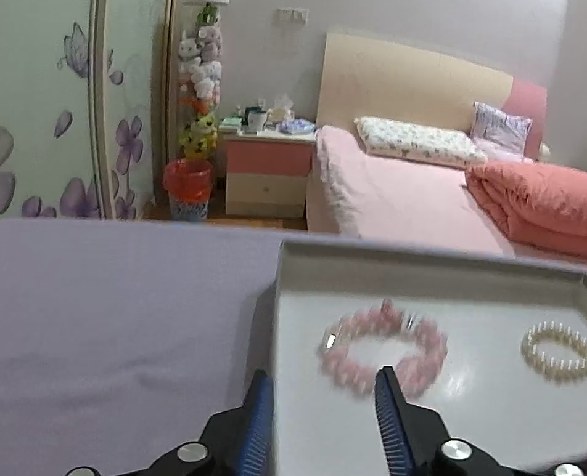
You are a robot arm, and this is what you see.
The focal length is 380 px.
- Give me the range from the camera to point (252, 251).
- Approximately 14.0 inches
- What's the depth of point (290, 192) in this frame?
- Approximately 78.8 inches
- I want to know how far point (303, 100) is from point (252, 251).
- Approximately 76.1 inches
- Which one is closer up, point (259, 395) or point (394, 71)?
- Point (259, 395)
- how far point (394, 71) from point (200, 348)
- Approximately 82.5 inches
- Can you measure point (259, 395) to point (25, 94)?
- Approximately 44.7 inches
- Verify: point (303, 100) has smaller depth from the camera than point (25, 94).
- No
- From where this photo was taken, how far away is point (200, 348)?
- Approximately 9.5 inches
